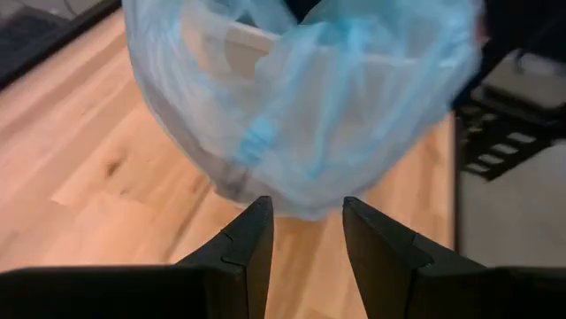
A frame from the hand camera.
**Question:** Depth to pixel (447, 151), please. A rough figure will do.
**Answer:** 53 centimeters

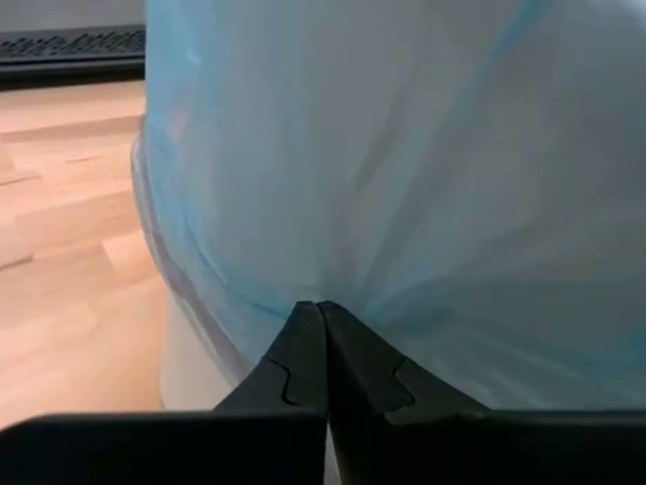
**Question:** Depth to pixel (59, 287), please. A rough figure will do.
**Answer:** 28 centimeters

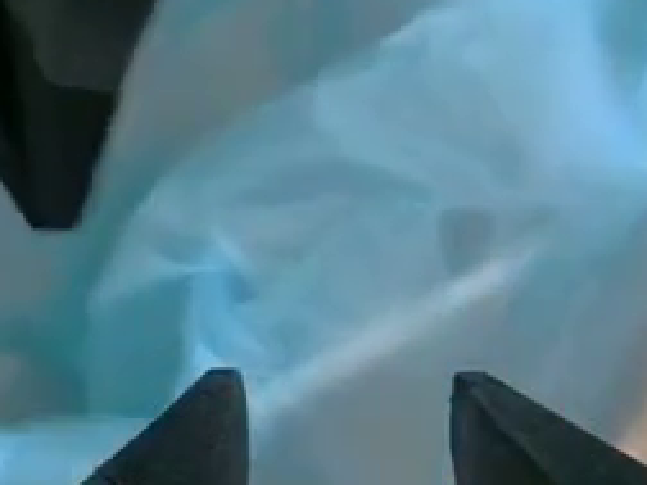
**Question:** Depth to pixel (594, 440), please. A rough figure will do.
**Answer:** 8 centimeters

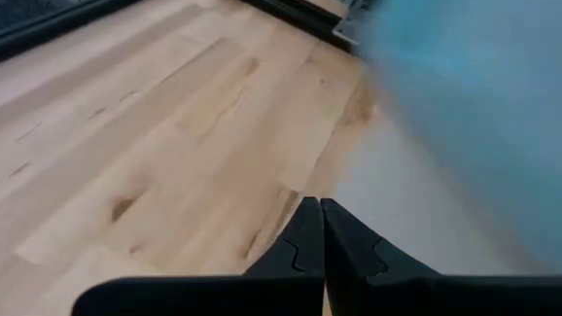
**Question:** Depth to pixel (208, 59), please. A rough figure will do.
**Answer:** 46 centimeters

